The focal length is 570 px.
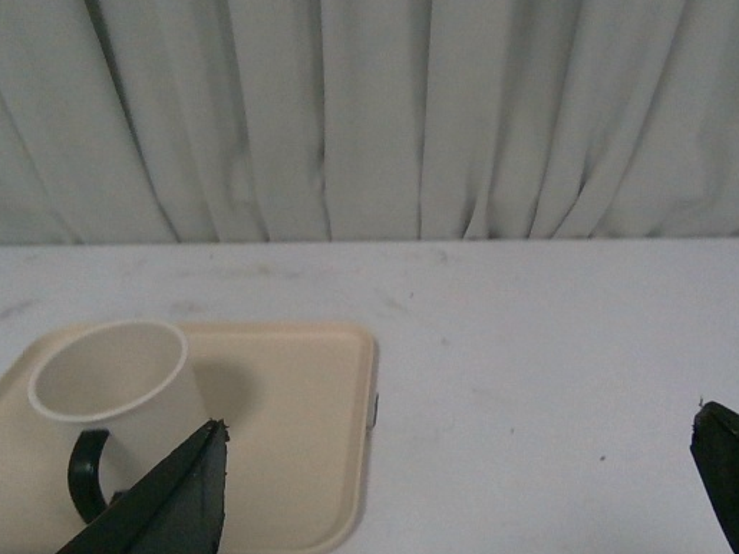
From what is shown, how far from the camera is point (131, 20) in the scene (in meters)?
0.511

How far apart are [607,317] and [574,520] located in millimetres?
221

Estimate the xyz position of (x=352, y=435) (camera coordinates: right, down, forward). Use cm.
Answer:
(-1.2, 11.5, 41.2)

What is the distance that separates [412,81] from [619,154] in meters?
0.210

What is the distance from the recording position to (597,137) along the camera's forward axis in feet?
1.762

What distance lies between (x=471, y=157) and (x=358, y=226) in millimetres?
147

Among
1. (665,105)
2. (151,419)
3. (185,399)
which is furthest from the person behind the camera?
(665,105)

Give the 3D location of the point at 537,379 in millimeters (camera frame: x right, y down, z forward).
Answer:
(136, 83, 454)

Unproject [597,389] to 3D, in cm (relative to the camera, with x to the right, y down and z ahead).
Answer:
(18.0, 8.9, 44.0)

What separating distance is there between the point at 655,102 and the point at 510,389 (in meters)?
0.300

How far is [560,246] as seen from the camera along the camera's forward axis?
2.032 feet

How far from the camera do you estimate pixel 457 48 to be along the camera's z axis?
0.488 m

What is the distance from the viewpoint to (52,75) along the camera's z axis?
532 mm

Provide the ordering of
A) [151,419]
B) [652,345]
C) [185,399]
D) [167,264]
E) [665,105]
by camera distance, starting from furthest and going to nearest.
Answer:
[167,264] → [665,105] → [652,345] → [185,399] → [151,419]

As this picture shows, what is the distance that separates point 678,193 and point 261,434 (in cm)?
47.1

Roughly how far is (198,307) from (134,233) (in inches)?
6.29

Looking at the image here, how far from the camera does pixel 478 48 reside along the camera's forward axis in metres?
0.485

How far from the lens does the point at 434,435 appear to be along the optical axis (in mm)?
411

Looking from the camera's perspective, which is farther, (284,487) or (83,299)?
(83,299)

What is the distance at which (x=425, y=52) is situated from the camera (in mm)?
510

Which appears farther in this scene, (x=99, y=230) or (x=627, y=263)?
(x=99, y=230)

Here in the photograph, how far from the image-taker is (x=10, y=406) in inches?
18.11

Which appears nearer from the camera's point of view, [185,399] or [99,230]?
[185,399]
